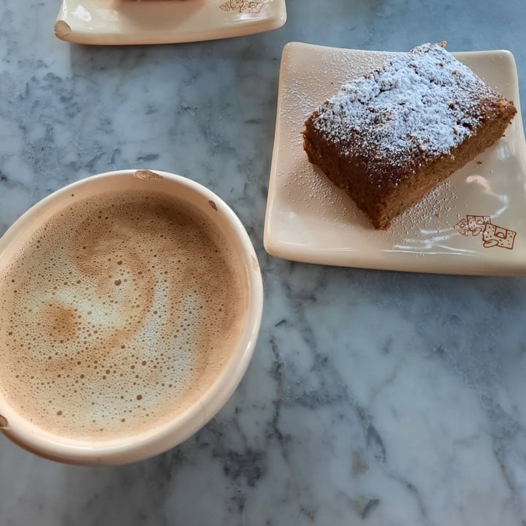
Taking depth into account, the square cake slice seen at [404, 130] and the spot at [337, 399] are 11 cm apart.
The difference in camera distance, the spot at [212, 41] minus the square cake slice seen at [404, 130], is 7 cm.
The segment joining the spot at [191, 216] and the spot at [212, 41] has a length of 14 cm.
The distance from the camera to the spot at [239, 200] is 33 cm.
